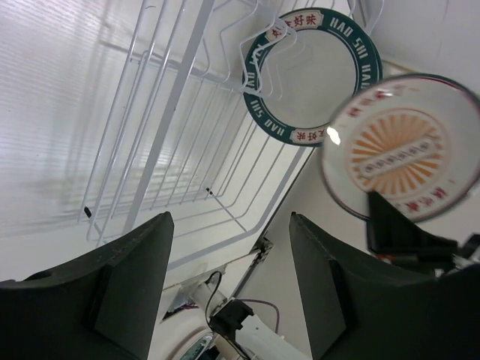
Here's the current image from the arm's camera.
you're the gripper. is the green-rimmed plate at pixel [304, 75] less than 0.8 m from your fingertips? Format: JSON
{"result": true}

